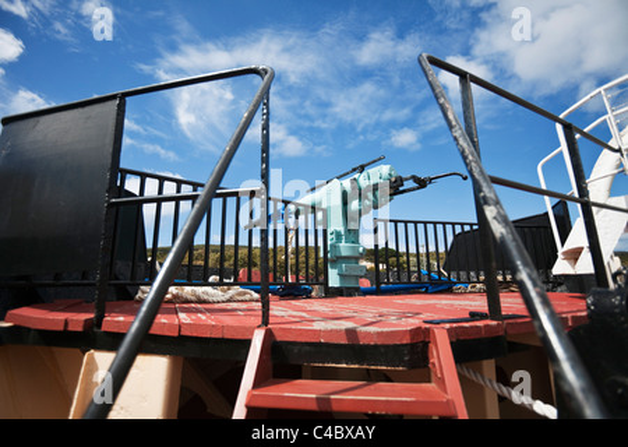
Between the metal step near [350, 391] and the point at [34, 194], the one more in the foreground is the metal step near [350, 391].
Between the railing post near [479, 210] and the point at [604, 317], the one more in the foreground is the point at [604, 317].
Between the point at [563, 352] and the point at [67, 200], the one more in the foreground is the point at [563, 352].
